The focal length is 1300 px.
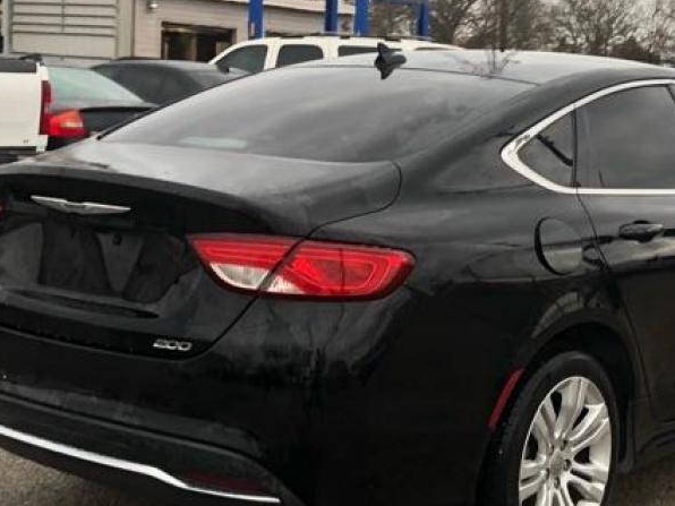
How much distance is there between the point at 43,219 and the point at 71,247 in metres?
0.16

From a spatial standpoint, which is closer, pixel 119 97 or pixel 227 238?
pixel 227 238

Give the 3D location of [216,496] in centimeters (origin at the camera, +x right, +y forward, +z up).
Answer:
(-30, 327, -60)

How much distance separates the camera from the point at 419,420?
3.34 metres

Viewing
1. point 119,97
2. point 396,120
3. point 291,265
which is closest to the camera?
point 291,265

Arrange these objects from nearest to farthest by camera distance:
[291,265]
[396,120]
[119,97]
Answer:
[291,265] < [396,120] < [119,97]

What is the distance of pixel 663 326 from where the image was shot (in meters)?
4.13

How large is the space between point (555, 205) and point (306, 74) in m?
1.26

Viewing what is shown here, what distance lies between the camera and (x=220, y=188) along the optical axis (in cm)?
346

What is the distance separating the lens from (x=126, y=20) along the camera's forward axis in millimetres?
31565

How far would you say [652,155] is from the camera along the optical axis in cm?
441

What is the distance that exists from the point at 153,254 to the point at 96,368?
1.11ft

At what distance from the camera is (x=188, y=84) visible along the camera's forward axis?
1347 cm

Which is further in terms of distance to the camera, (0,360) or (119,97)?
(119,97)

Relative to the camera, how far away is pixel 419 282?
131 inches

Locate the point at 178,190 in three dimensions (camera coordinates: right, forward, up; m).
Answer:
(-0.41, 3.45, 0.16)

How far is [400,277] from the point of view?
3.30 meters

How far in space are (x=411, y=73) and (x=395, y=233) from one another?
1281mm

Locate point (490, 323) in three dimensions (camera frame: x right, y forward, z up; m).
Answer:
(0.41, 3.46, -0.19)

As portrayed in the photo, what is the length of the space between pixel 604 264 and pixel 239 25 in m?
32.8

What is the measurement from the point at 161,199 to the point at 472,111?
1.07 meters

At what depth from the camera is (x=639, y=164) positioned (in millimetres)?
4320
